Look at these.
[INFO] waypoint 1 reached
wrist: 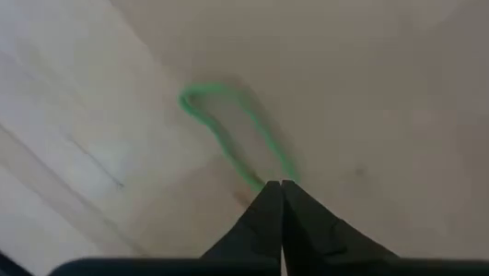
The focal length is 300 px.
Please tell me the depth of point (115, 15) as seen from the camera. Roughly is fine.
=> Around 13 cm.
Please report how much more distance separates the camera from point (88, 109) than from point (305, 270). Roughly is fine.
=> Around 8 cm.
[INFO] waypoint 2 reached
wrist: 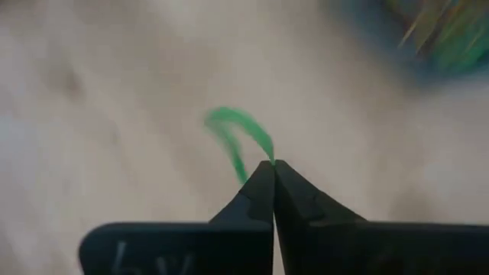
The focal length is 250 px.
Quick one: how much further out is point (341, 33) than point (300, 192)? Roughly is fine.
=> Around 20 cm.
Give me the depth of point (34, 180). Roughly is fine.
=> Around 30 cm.
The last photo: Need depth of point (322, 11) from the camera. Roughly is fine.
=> Around 28 cm.
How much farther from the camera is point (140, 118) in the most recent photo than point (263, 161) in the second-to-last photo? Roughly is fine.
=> 14 cm.
